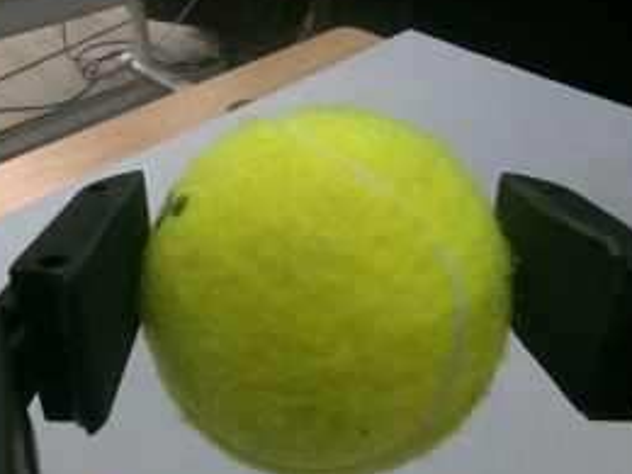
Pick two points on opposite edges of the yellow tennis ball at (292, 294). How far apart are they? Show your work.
Physical size ≈ 6.7 cm
Endpoints: (142, 294), (509, 294)
Apparent size = 509 − 142 = 367 px
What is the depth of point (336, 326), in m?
0.082
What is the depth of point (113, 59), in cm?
213.8
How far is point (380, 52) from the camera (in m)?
0.597
